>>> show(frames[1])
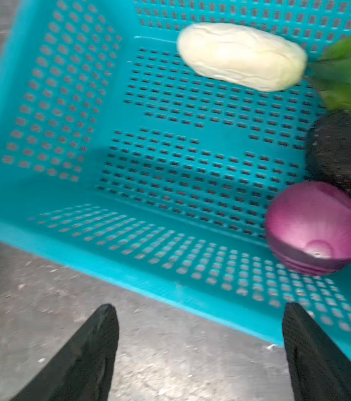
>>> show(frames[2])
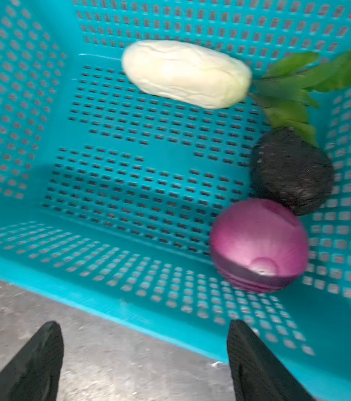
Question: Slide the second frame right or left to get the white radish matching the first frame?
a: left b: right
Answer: b: right

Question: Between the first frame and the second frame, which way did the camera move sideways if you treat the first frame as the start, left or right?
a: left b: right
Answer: b: right

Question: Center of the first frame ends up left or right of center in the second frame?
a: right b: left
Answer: b: left

